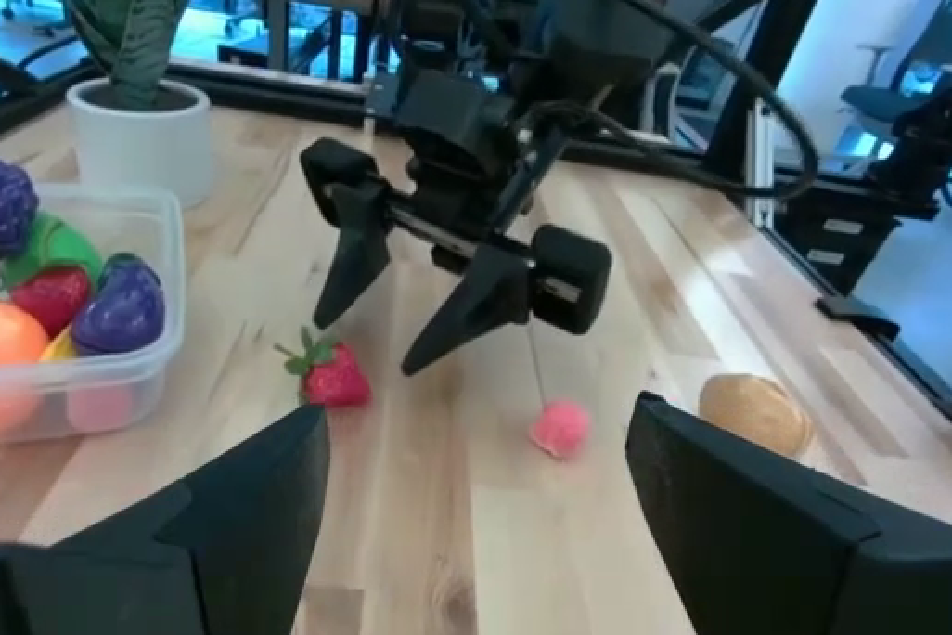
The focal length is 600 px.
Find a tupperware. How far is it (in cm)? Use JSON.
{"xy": [86, 396], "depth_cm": 24.6}
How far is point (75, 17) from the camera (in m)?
0.392
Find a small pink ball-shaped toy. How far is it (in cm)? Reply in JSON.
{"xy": [565, 424], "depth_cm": 30.1}
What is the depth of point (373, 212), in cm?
33.9
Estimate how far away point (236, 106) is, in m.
0.672
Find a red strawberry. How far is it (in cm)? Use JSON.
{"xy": [336, 388], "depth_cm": 29.7}
